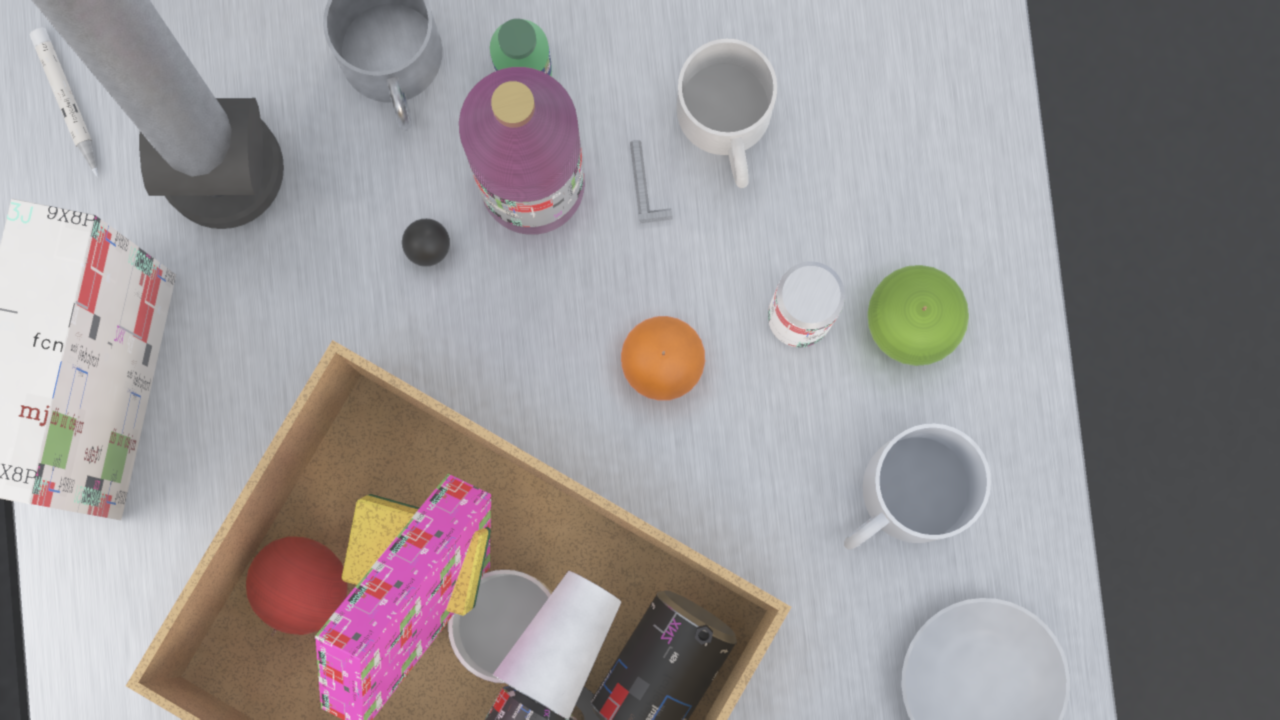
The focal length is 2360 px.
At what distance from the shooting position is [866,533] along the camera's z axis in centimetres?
184.4

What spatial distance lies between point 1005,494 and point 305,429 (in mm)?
574

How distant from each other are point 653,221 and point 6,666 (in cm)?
115.6

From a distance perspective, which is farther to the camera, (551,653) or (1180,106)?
(1180,106)

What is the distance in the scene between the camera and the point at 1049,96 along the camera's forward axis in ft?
9.285

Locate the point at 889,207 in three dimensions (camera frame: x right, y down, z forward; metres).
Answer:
(0.208, -0.127, 1.965)

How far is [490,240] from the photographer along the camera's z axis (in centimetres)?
196.1

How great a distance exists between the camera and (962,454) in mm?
1908

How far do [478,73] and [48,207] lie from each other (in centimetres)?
44.1

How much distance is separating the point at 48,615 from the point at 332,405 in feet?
0.967

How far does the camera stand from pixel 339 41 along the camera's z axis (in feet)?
6.419

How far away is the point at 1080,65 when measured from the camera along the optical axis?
283.4cm

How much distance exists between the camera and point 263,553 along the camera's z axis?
1869mm

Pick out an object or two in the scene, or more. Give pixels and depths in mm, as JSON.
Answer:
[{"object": "can", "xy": [664, 663], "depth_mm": 1837}, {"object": "bottle", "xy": [524, 149], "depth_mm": 1699}]

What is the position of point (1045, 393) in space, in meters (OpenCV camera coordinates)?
(0.335, 0.028, 1.948)

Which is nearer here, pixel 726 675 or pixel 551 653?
pixel 551 653

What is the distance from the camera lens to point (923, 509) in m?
1.934

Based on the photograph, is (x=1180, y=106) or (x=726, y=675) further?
(x=1180, y=106)
